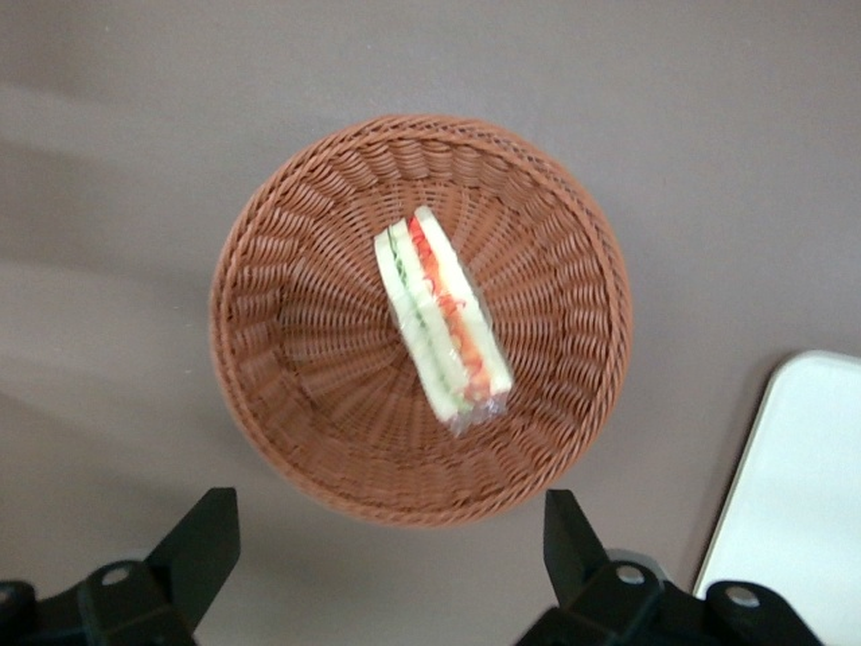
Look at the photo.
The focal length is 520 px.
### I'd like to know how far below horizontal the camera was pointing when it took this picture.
79 deg

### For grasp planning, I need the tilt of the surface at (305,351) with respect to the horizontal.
5 deg

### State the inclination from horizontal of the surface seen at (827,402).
1 deg

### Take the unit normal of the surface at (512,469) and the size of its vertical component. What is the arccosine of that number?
56 deg

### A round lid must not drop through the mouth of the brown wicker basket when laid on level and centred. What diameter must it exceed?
11 inches

